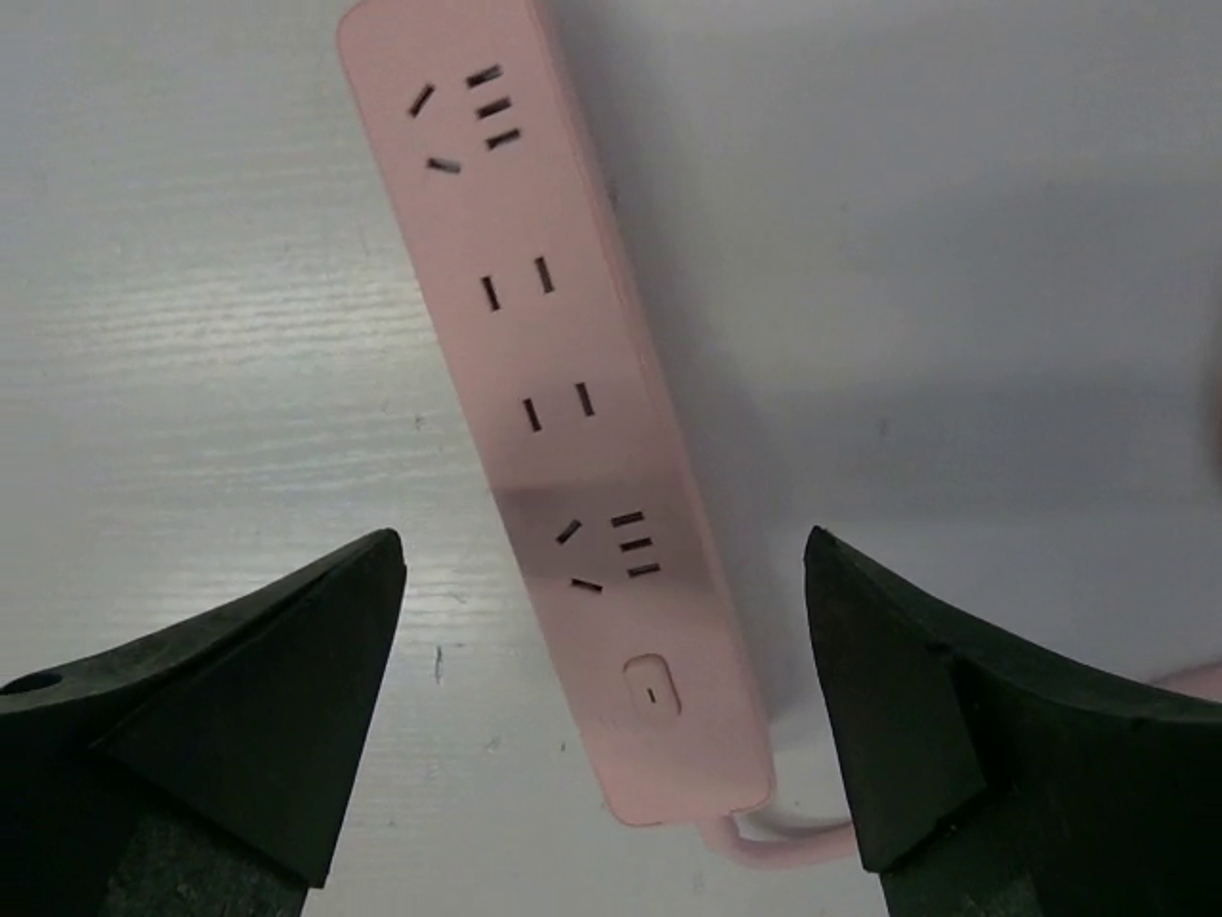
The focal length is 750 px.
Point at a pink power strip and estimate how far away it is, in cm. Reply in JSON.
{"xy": [461, 85], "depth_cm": 15.5}
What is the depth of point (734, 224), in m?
0.19
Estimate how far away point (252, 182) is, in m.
0.19
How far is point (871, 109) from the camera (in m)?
0.18
